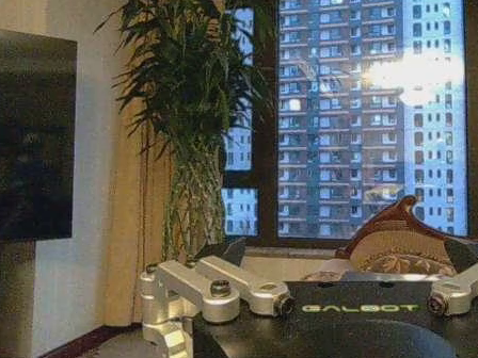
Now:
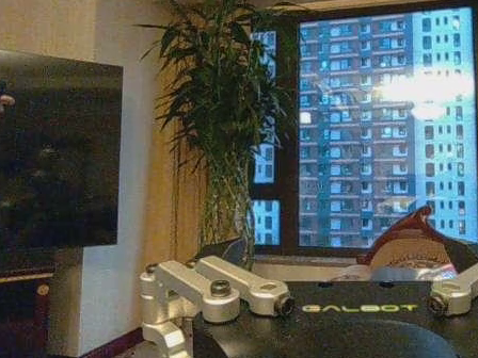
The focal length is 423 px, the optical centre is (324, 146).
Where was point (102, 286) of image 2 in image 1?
[59, 277]
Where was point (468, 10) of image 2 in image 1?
out of view
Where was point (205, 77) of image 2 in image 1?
[168, 53]
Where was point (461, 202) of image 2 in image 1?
[449, 190]
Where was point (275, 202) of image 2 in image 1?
[251, 191]
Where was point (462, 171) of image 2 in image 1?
[451, 158]
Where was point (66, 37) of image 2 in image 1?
[18, 9]
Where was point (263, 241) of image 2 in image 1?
[236, 232]
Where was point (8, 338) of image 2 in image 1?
out of view
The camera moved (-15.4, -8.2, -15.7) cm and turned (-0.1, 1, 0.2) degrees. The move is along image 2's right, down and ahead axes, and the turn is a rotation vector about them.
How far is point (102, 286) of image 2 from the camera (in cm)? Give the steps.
Match in image 1: (59, 277)
Lens distortion: small
Corrected for the turn = (59, 277) rotated by (0.1, -1, -0.2) degrees = (49, 279)
Disparity in x = 49 - 102 = -53 px
Pixels from centre = 49 - 324 = -275 px
Depth = (focal length × move right - pixels from centre × move ahead) / disparity = (423 × (-15.4) - (-275) × (-15.7)) / (-53) = (-6514.2 - 4317.5) / (-53) = -10831.7 / (-53) = 204.4 cm
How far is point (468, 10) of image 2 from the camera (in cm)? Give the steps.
Match in image 1: out of view, so can't triangulate
Estimated depth ≈ 251.5 cm
